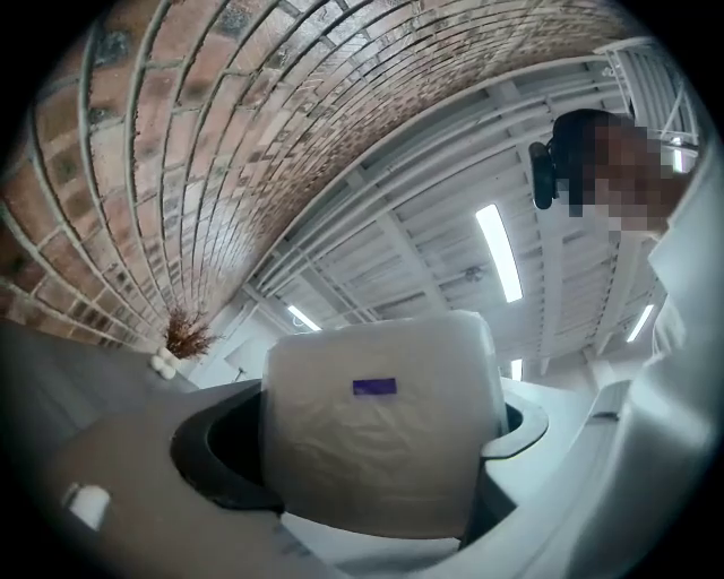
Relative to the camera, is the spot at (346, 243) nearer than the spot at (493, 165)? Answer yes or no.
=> No.
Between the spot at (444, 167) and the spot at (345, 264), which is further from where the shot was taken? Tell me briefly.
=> The spot at (345, 264), it's more distant.
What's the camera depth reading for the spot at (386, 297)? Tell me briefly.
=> I'd estimate 2710 mm.
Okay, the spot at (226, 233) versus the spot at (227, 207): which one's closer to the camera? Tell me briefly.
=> The spot at (227, 207), by the look of it.
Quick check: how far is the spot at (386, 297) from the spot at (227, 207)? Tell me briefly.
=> I get 2432 mm.
